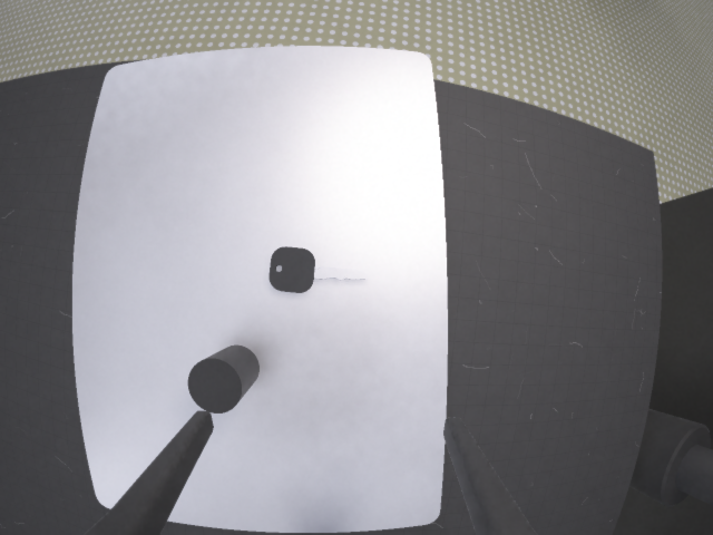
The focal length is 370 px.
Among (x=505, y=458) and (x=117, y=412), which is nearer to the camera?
(x=117, y=412)

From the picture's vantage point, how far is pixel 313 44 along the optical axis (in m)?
1.12

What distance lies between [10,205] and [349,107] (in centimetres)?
28.4

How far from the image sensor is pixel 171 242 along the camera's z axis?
0.21m

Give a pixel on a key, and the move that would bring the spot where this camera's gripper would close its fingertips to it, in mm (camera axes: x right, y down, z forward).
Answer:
(303, 270), offset (-19, -61, 81)

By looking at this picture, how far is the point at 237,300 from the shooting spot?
21.2 cm

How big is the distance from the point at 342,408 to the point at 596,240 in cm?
22.5

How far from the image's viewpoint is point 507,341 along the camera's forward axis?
228 mm

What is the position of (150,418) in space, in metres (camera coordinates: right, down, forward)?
(-0.135, 0.099, 0.200)

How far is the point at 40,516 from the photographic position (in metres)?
0.18

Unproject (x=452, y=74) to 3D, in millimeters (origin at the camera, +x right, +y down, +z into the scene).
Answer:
(345, -692, 1156)

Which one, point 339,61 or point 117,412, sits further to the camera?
point 339,61

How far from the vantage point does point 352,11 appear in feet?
3.75

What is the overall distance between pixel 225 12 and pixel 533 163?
1.39 m

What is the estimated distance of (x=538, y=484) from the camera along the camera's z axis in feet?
0.73

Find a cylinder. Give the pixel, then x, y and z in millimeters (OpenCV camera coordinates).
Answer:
(223, 378), at (-63, 52, 159)

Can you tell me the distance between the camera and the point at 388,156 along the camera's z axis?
0.23 metres

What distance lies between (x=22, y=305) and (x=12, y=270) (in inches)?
1.22

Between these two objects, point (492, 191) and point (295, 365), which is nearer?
point (295, 365)
